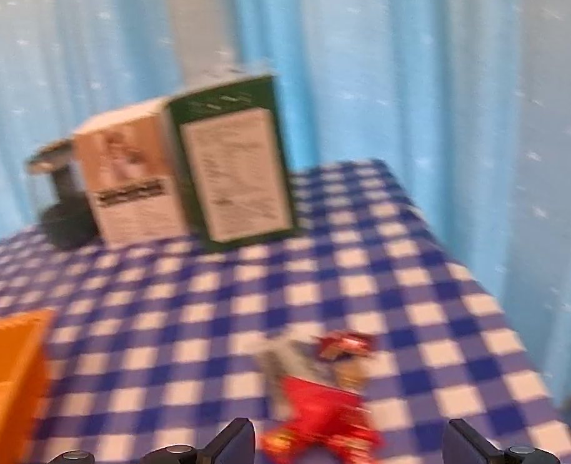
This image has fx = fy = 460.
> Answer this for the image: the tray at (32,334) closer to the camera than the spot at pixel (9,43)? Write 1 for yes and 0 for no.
1
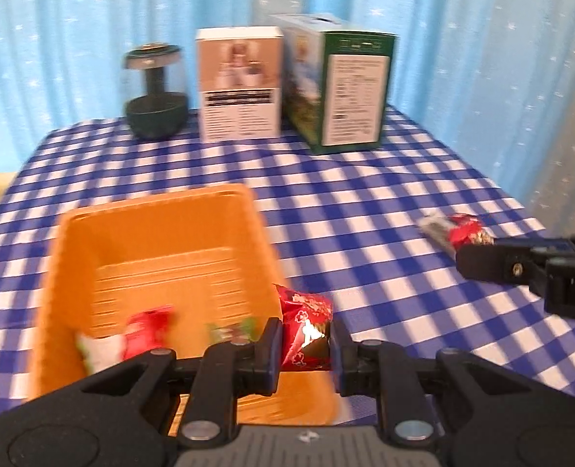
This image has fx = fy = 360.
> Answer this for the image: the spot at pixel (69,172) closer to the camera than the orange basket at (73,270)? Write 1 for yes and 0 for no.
0
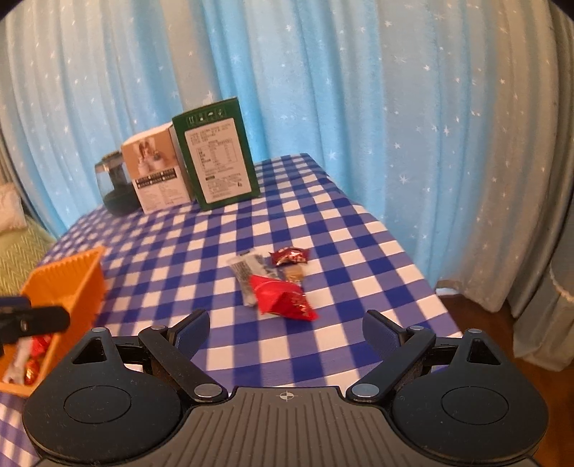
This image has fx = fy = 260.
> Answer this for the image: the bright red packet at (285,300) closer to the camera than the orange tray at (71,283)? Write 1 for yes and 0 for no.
1
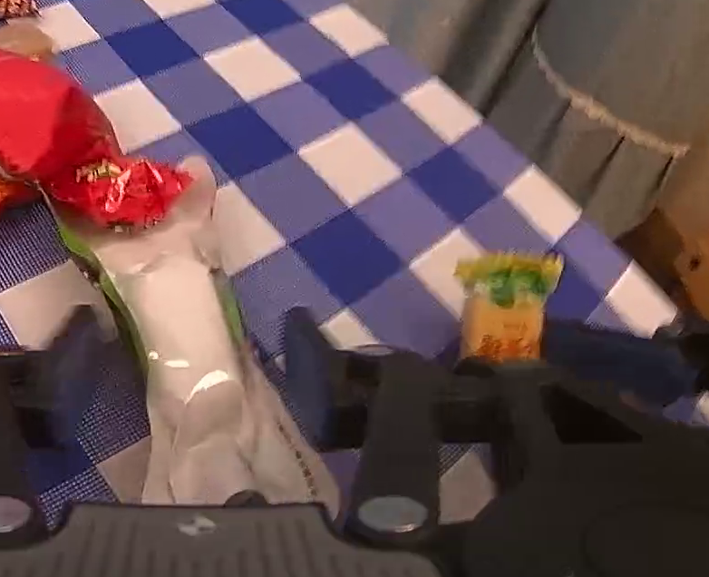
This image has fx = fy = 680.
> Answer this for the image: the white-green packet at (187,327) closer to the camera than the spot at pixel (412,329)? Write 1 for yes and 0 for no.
1
